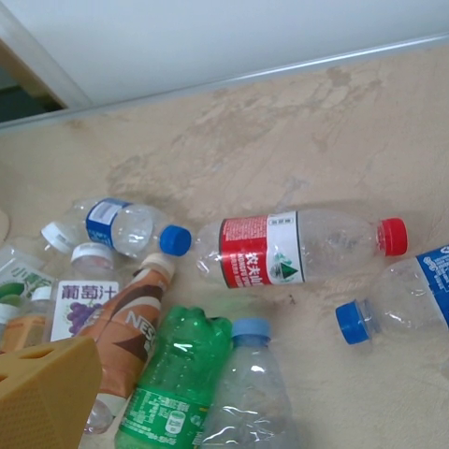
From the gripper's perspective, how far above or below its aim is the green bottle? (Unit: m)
down: 0.162 m
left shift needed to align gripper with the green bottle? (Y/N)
Y
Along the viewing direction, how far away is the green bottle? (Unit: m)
about 0.257 m
